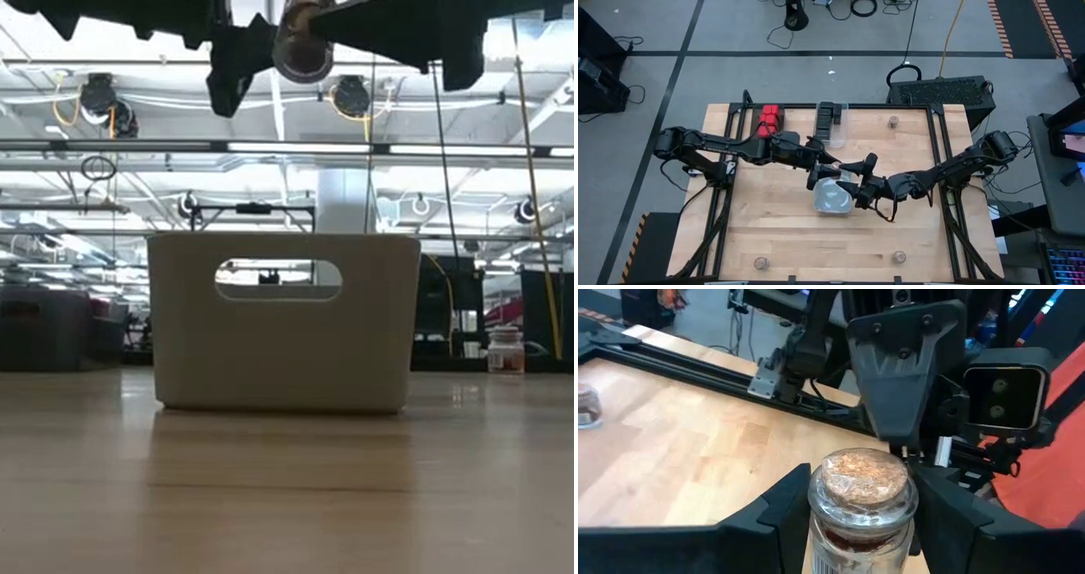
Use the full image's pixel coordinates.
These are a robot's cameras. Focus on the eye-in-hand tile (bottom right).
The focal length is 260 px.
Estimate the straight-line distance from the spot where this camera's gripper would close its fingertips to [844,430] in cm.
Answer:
48.5

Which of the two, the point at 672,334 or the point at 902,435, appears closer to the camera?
the point at 902,435

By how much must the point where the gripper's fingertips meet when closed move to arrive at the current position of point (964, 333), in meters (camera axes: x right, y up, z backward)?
(0.054, 0.068, -0.015)

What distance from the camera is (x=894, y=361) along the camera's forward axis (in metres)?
0.13

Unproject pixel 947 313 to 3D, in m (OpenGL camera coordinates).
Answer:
(0.053, 0.057, -0.120)

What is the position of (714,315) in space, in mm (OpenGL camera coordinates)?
(-1300, 1295, -2783)

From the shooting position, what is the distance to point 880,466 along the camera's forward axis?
0.308 ft

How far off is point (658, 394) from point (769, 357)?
28.2 cm

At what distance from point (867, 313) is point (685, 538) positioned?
14.3 centimetres

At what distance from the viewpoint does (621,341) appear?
0.51m

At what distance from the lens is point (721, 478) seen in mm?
382

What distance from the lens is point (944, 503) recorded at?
0.07 m

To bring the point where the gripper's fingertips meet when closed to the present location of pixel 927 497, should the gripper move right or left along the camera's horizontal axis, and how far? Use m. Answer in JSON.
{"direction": "right", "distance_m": 0.020}

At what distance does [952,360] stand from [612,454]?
430mm

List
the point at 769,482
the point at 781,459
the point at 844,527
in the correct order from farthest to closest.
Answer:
1. the point at 781,459
2. the point at 769,482
3. the point at 844,527

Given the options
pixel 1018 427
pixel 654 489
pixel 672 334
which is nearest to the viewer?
pixel 1018 427

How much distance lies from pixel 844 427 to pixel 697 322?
2.61 meters

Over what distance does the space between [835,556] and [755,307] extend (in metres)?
0.84

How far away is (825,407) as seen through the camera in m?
0.59

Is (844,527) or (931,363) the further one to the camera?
(931,363)

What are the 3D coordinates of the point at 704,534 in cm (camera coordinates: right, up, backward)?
(-1.8, -1.4, -3.5)

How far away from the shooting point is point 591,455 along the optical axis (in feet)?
1.11

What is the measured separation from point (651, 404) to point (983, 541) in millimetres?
524

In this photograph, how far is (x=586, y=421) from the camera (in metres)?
0.36

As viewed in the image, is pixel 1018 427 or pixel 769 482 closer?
pixel 1018 427

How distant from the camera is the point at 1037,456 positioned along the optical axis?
6.297 feet

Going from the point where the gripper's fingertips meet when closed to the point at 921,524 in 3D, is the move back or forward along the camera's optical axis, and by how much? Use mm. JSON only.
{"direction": "back", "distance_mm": 22}
